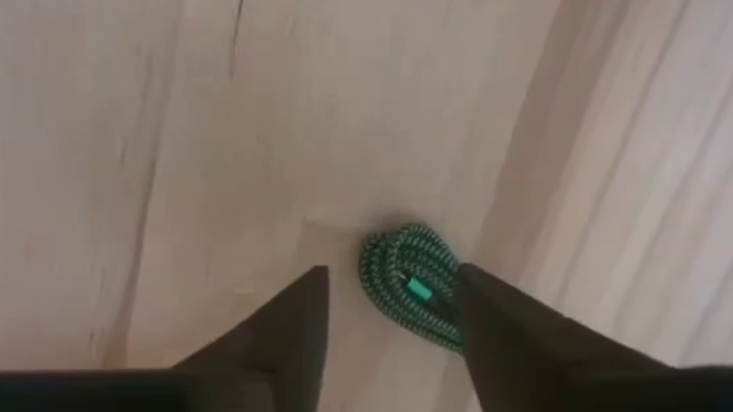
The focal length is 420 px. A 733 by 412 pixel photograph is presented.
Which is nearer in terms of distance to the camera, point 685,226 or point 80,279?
point 80,279

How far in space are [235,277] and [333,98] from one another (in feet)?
0.22

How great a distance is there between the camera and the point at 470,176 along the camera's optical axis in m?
0.15

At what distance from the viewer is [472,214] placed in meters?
0.16

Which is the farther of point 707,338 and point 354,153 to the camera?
point 707,338

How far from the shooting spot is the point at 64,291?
0.12 m

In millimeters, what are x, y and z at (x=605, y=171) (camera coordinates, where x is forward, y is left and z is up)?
(168, -94, 14)

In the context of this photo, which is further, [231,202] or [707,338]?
[707,338]

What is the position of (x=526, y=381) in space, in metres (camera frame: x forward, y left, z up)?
(0.072, -0.027, -0.030)

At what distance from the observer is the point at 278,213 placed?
136mm

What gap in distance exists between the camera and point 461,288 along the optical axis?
0.330 ft

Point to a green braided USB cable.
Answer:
(412,290)

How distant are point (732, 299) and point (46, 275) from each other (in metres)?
0.30

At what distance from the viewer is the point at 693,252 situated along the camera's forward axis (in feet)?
0.65

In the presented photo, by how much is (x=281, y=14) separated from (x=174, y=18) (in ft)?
0.09

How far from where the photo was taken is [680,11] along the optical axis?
6.10 inches

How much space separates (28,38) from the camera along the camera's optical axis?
104 millimetres

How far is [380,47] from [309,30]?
0.86 inches
